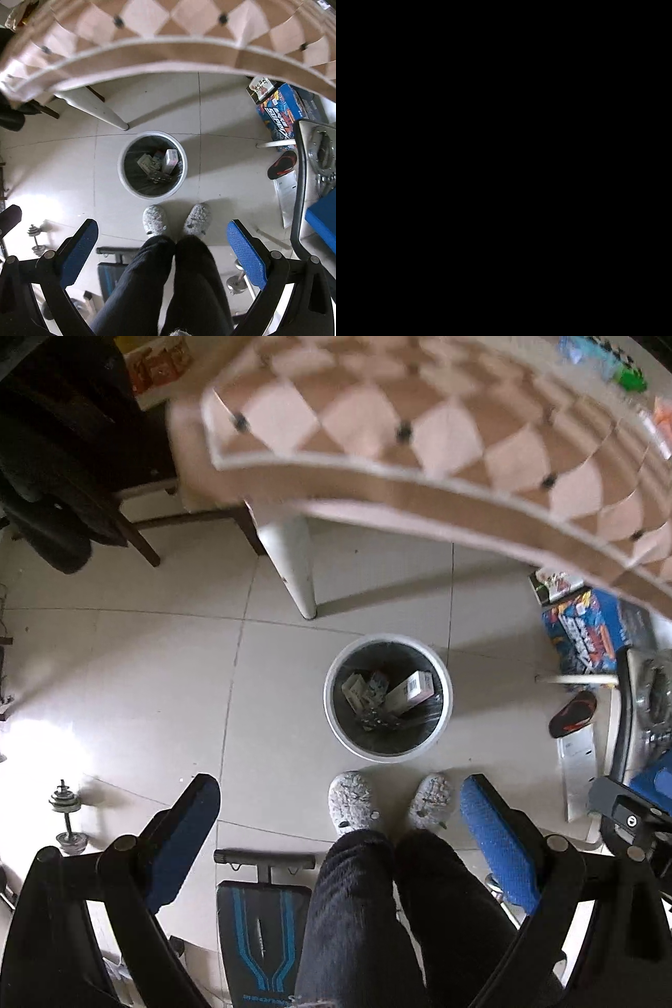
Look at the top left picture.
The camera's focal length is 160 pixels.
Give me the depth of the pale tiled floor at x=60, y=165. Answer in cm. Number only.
91.1
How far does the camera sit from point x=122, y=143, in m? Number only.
0.864
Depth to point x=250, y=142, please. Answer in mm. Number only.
792
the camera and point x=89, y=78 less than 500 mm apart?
yes
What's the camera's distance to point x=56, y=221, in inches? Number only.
35.8
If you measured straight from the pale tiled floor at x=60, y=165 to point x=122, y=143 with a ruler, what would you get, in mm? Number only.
488
